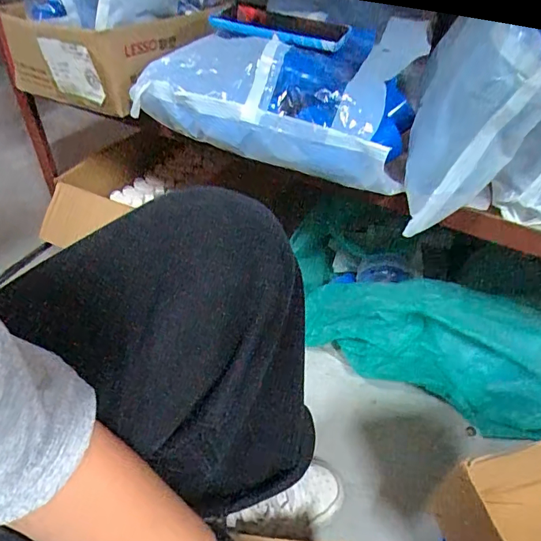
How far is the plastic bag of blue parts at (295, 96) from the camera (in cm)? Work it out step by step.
Edge pixels: (138, 77), (411, 127)
Physical size ≈ 30.3 cm
Apparent size = √((411 - 138)² + (127 - 77)²) = 278 px
Focal length ≈ 460 px
Distance from the camera = focal length · physical size / apparent size = 460 · 30.3 / 278 = 50.1 cm
